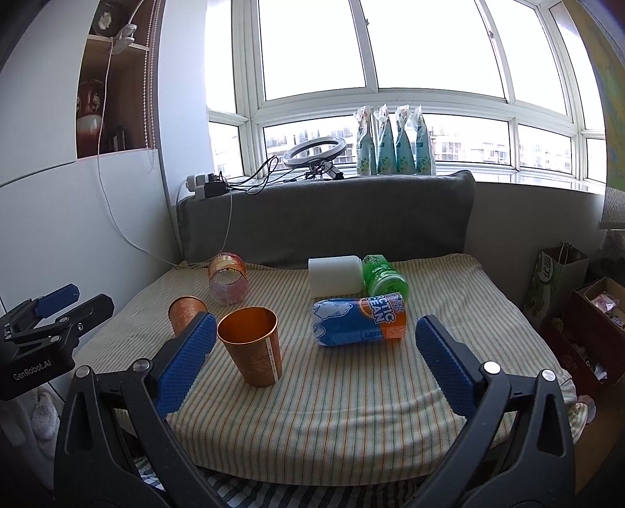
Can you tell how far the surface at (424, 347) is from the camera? Its depth is about 3.6 inches.
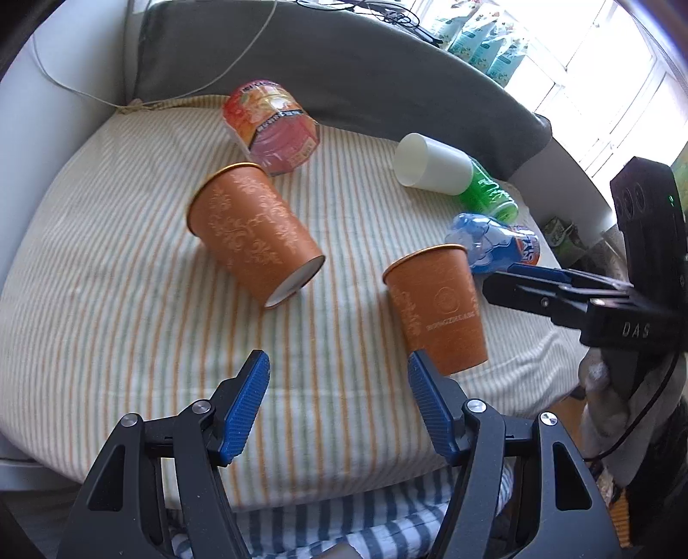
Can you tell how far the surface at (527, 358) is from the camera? Its depth is about 9.3 inches.
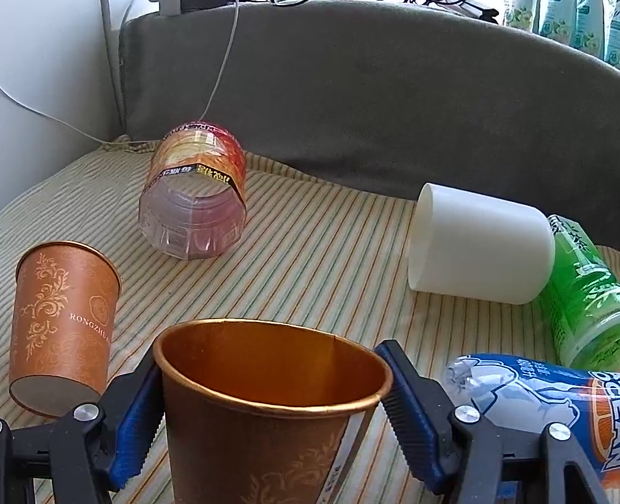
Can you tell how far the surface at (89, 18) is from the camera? Its depth is about 14.6 inches.
